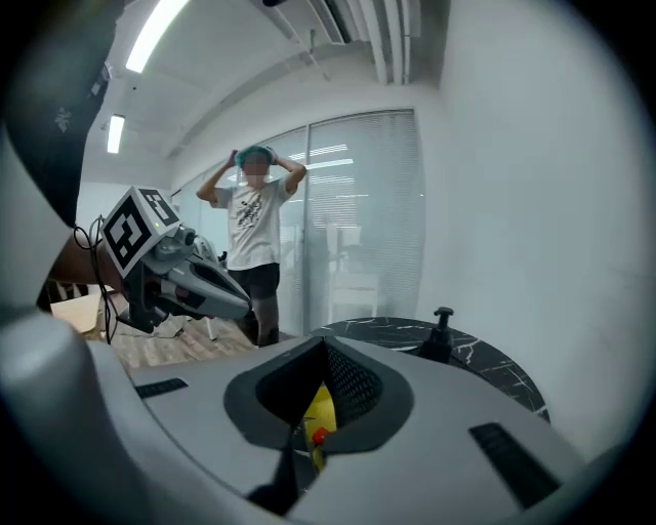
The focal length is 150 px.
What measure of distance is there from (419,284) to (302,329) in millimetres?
1315

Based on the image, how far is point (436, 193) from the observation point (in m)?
1.027

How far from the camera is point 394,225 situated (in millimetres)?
1231

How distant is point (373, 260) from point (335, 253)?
35.8 cm

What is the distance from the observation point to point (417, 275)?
3.913 feet

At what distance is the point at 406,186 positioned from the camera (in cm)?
115.3

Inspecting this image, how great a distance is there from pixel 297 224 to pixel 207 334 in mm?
1730

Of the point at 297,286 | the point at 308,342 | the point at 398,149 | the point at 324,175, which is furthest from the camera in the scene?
the point at 297,286

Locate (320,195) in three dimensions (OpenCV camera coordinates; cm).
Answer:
(-6.0, -63.7, 145.9)

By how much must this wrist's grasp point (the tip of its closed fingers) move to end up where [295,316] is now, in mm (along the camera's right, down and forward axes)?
(-346, 599, 1591)

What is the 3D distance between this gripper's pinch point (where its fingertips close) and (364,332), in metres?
0.560

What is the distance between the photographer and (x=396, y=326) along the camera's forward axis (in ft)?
2.028

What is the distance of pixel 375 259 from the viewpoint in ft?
4.327

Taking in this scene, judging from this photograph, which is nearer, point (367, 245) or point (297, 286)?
point (367, 245)

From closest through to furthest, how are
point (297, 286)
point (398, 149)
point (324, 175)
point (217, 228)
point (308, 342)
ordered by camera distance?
1. point (308, 342)
2. point (398, 149)
3. point (324, 175)
4. point (297, 286)
5. point (217, 228)

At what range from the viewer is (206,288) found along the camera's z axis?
141 mm

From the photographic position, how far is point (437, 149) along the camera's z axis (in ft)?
3.172

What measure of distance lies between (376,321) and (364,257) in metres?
0.755

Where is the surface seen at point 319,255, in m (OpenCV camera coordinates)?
(-0.071, -0.039, 1.520)

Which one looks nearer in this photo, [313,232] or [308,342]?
[308,342]

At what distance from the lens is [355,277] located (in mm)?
1180

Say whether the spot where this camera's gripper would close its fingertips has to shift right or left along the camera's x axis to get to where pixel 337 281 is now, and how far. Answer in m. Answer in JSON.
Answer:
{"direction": "right", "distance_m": 0.097}

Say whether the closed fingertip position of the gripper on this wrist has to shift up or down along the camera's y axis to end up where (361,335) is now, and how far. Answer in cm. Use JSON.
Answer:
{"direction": "down", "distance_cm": 24.7}

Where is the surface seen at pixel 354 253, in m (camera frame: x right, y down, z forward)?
(0.252, -0.054, 1.388)

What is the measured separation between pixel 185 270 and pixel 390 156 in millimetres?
1574

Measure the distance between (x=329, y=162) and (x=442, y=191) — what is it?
41.79 inches
